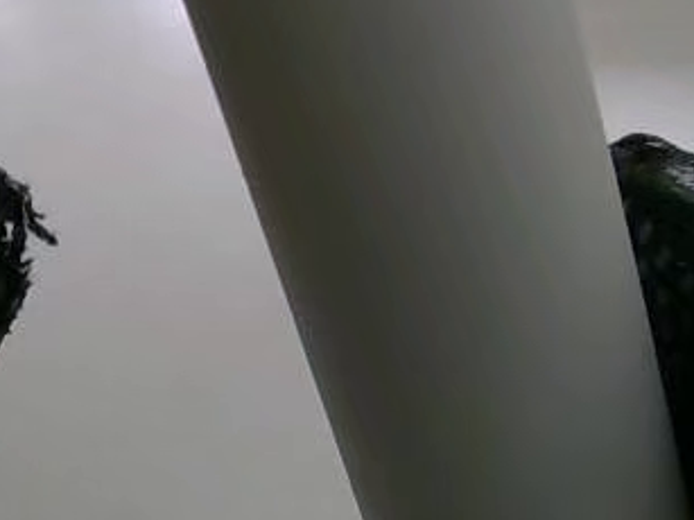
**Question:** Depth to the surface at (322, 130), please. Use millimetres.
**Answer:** 66 mm.

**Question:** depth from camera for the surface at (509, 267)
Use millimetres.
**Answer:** 70 mm.

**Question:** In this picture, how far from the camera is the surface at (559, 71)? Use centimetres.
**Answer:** 6.9 cm.

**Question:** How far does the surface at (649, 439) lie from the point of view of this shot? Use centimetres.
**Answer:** 7.9 cm.

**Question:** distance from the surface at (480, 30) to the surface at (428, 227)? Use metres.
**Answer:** 0.014 m.

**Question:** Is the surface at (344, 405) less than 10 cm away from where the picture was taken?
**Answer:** Yes.

